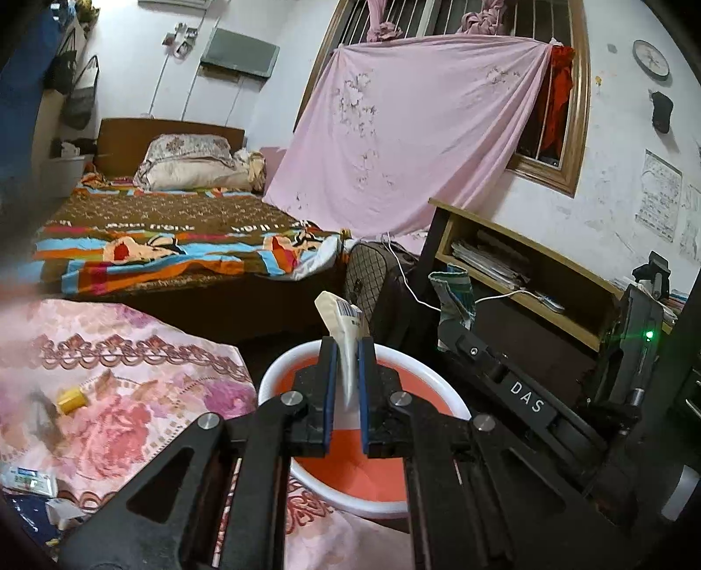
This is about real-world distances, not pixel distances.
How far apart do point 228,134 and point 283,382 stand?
8.248 feet

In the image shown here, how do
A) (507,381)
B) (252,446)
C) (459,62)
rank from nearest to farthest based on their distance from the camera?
1. (252,446)
2. (507,381)
3. (459,62)

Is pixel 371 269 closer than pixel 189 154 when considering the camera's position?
Yes

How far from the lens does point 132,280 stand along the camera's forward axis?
1.562 ft

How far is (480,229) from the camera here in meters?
0.741

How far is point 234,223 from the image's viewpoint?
1.114 metres

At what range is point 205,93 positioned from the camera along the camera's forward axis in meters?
1.776

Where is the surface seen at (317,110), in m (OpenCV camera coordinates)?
(-0.182, -1.101, 1.502)

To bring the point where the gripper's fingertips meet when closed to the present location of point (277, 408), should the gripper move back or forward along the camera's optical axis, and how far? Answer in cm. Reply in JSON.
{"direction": "back", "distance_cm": 5.7}

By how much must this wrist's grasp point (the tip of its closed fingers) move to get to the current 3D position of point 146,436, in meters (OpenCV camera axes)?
(-0.149, 0.083, 0.004)

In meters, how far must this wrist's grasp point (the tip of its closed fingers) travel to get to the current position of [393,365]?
0.305

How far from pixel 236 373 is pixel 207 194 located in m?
1.669

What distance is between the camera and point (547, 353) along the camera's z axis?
0.506 meters

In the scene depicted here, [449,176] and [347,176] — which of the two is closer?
[449,176]

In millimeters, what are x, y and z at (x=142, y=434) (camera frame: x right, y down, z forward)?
(-153, 117, 134)

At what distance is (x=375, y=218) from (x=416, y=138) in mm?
429

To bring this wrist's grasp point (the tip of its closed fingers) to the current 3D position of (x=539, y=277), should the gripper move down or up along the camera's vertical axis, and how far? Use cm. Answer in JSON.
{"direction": "up", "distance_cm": 4.1}

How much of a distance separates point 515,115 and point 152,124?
2503 millimetres

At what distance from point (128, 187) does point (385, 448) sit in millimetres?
2149

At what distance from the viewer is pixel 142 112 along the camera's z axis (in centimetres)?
146.9

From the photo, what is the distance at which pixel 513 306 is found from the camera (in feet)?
1.857

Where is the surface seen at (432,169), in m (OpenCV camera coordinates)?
(0.364, -0.463, 1.033)

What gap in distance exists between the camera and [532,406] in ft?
0.294

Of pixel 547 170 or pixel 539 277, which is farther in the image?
pixel 547 170

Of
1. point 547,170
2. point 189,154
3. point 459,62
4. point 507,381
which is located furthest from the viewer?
point 189,154

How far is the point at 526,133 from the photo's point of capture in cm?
75.9

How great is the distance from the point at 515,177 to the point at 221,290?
1040mm
